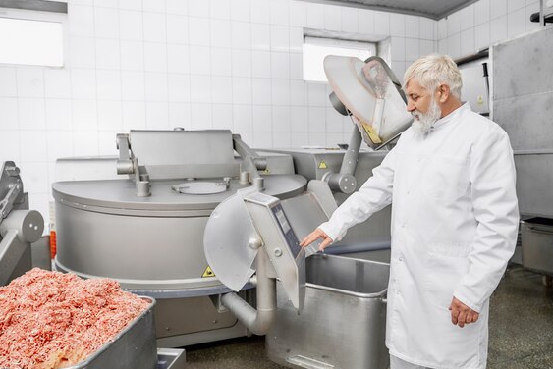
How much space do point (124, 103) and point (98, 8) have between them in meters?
0.77

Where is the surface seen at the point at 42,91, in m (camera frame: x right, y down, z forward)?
(-1.82, -0.72, 3.28)

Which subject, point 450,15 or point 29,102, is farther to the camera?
point 450,15

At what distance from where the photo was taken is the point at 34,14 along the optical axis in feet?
11.0

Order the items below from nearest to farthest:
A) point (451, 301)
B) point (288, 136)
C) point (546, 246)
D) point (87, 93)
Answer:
point (451, 301) → point (546, 246) → point (87, 93) → point (288, 136)

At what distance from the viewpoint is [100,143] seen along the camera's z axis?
3454 millimetres

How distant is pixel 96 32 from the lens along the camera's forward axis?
3.38 metres

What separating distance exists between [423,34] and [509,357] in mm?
3525

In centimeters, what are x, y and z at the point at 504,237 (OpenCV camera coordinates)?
(64, 15, 115)

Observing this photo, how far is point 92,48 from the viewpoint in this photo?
11.1 ft

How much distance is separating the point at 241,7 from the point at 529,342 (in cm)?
335

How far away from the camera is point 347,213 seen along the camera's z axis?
1.50m

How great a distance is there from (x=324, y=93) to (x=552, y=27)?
196 cm

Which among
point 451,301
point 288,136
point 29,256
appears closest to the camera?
point 451,301

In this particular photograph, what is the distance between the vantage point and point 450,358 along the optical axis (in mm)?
1261

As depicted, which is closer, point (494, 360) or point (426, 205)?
point (426, 205)

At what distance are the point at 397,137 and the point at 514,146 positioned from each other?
164 centimetres

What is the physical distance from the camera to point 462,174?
124cm

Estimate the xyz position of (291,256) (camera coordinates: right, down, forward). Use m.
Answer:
(0.04, 0.21, 1.22)

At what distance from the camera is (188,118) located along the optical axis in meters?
3.68

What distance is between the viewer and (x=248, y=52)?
382cm

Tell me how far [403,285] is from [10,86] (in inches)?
127
